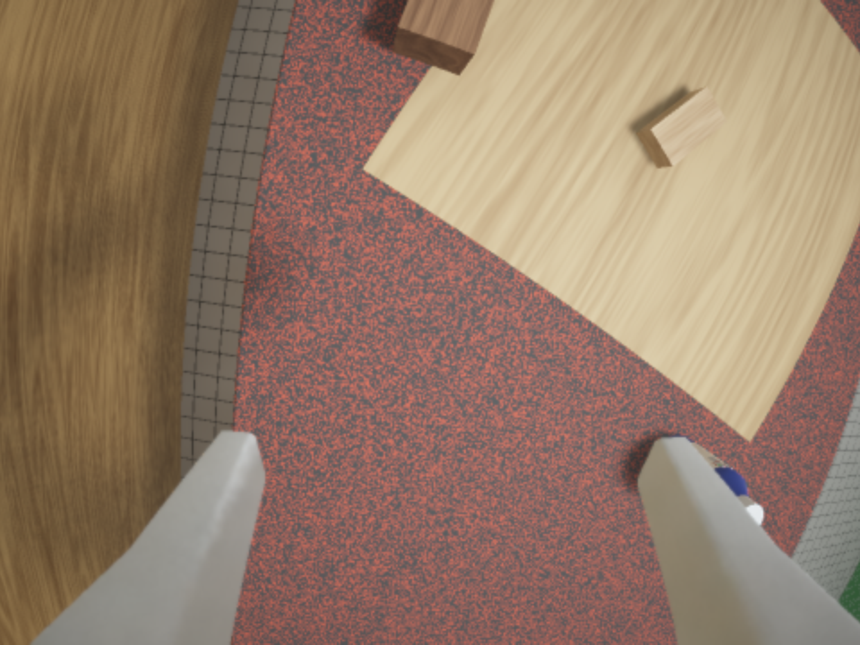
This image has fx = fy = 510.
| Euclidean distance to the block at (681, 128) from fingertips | 29 centimeters. |
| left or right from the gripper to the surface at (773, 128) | Right. |
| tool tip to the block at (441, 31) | 22 centimeters. |
